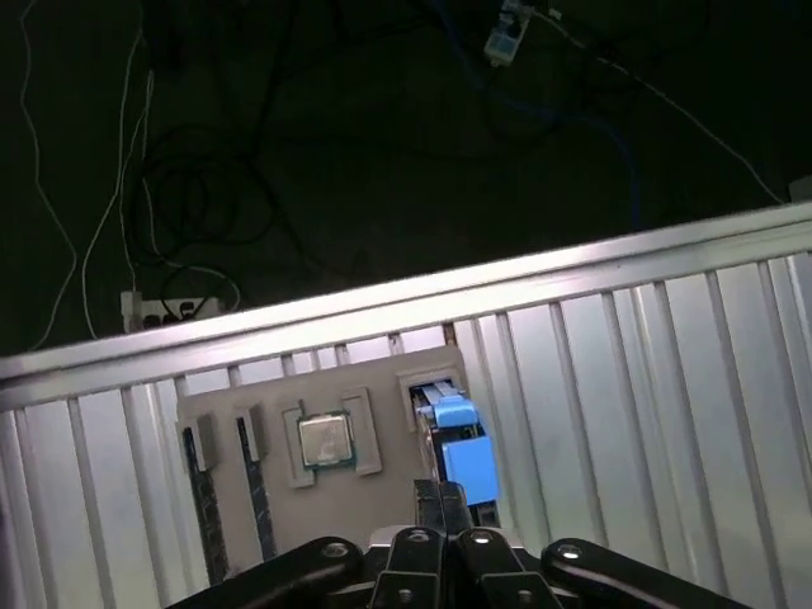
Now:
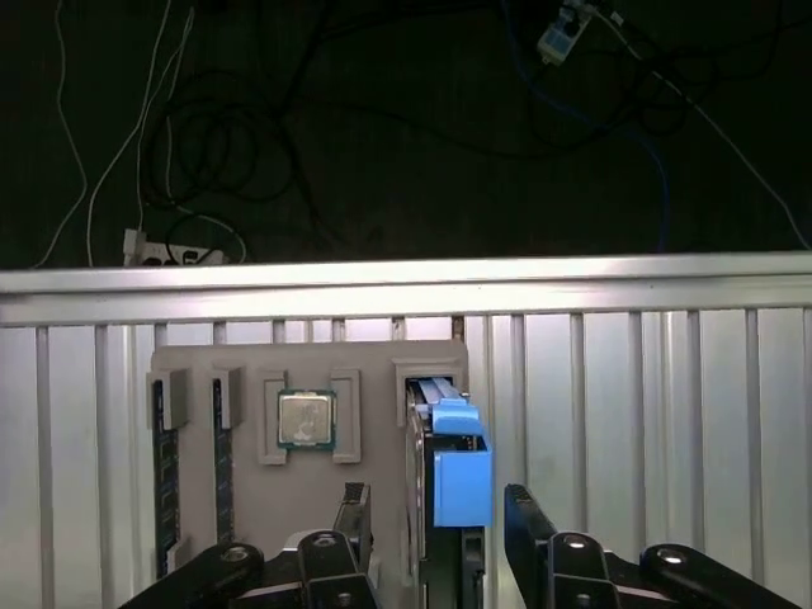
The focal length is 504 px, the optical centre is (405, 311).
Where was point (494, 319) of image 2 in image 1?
[480, 320]
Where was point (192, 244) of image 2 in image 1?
[187, 295]
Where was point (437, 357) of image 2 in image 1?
[434, 363]
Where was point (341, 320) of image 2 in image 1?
[343, 345]
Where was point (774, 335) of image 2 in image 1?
[736, 291]
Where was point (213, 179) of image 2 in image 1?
[197, 230]
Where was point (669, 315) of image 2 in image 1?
[637, 290]
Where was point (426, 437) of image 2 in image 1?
[433, 432]
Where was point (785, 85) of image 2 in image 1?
[725, 49]
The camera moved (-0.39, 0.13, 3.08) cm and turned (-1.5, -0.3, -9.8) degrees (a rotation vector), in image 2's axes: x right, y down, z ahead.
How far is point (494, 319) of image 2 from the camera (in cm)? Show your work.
Match in image 1: (480, 320)
Lens distortion: small
Corrected for the turn = (480, 320) rotated by (1.5, 0.3, 9.8) degrees = (481, 320)
Disparity in x = 481 - 494 = -13 px
Pixels from centre = 481 - 405 = 76 px
Depth = (focal length · move right - pixels from centre · move ahead) / disparity = (504 · (-0.39) - 76 · 3.08) / (-13) = (-196.56 - 234.08) / (-13) = -430.64 / (-13) = 33.1 cm
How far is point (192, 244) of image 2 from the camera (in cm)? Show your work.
Match in image 1: (187, 295)
Lens distortion: small
Corrected for the turn = (187, 295) rotated by (1.5, 0.3, 9.8) degrees = (197, 245)
Disparity in x = 197 - 192 = 5 px, too small to triangulate
Depth ≈ 116.7 cm
